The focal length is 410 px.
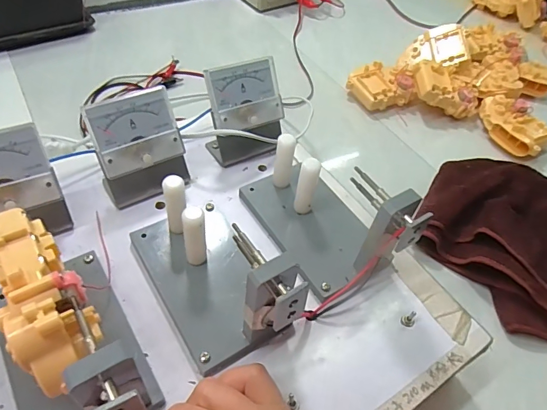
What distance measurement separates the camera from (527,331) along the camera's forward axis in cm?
35.7

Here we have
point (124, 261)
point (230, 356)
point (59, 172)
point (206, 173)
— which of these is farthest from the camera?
point (206, 173)

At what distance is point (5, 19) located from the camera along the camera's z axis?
1.991ft

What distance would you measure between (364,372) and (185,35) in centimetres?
58.2

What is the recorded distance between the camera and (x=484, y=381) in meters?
0.341

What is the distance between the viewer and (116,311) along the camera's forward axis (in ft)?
0.891

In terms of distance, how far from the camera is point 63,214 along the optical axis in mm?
305

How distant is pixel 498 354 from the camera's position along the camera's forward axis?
1.168ft

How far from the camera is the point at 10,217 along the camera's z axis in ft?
0.722

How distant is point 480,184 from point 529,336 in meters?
0.152

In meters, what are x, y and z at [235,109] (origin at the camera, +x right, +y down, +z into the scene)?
(-0.033, -0.082, 0.353)

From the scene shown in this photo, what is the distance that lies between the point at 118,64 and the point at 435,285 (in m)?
0.511

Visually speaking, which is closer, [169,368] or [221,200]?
[169,368]

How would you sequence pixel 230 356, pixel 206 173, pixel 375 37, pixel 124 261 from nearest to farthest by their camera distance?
pixel 230 356
pixel 124 261
pixel 206 173
pixel 375 37

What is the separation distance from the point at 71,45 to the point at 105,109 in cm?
38.0

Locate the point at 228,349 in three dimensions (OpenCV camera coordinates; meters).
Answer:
(-0.028, 0.091, 0.258)

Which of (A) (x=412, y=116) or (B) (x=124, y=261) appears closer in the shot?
(B) (x=124, y=261)

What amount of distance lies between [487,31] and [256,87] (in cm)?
52.1

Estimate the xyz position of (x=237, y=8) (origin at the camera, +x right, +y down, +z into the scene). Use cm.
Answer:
(-6.3, -34.4, 72.1)

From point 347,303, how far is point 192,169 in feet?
0.580

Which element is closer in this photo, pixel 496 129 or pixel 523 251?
pixel 523 251

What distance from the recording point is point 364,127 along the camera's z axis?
0.545m

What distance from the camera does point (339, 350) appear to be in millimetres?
278
